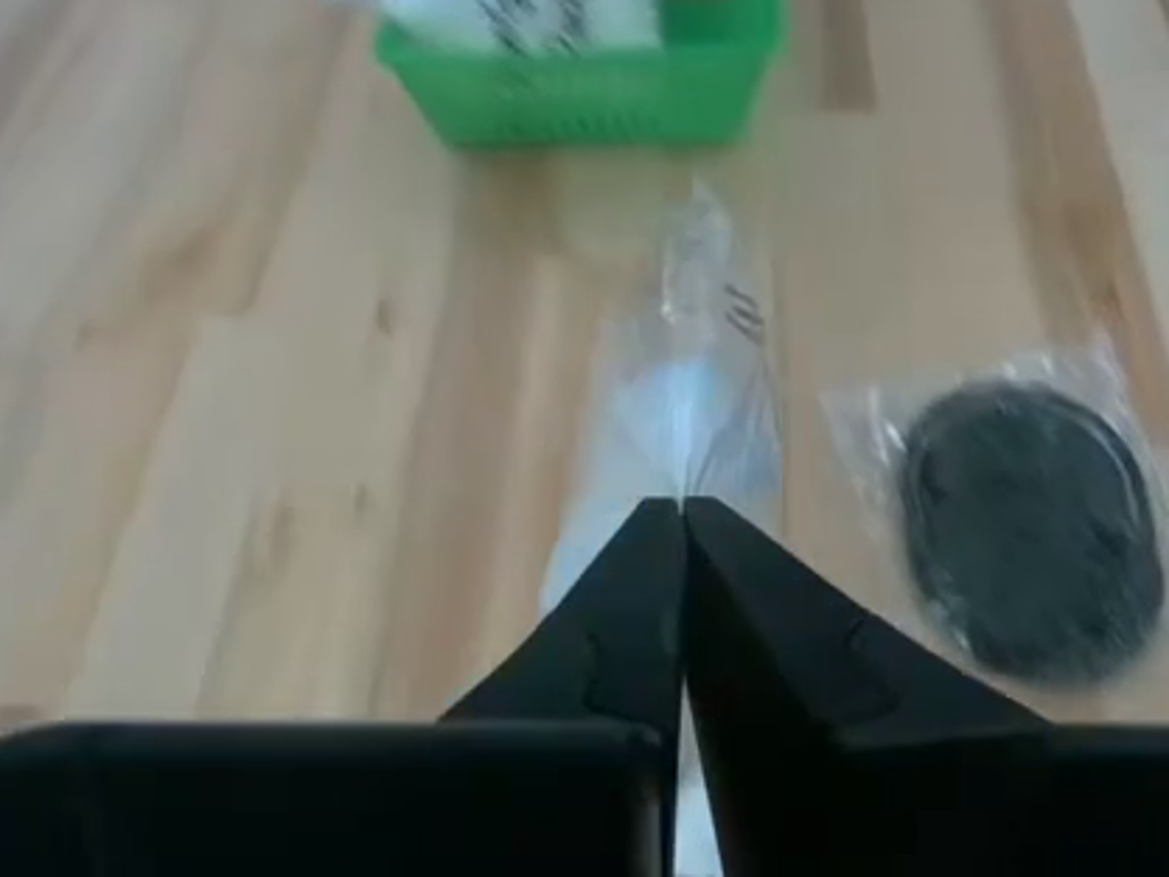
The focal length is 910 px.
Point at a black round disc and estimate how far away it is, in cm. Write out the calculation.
Location: (1030, 528)
Edges: (906, 550), (1153, 514)
Size in pixels = sqrt((1153 - 906)^2 + (550 - 514)^2) = 250 px
Actual size ≈ 7.6 cm
Depth = focal length * actual size / size in pixels = 910 * 7.6 / 250 = 27.7 cm
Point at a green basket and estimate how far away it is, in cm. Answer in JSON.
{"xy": [654, 96], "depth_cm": 34.7}
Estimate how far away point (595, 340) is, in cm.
33.1
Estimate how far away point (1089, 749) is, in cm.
3.4
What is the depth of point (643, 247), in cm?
35.1
